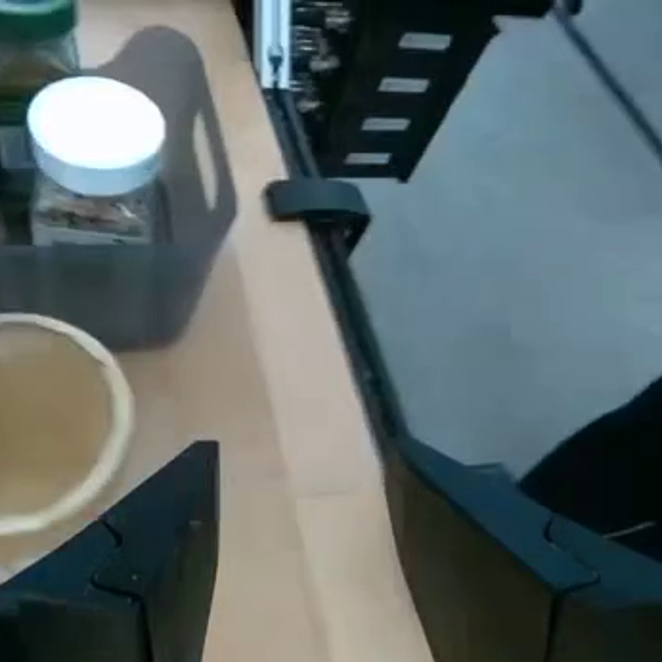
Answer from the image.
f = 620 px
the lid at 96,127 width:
4.3 cm
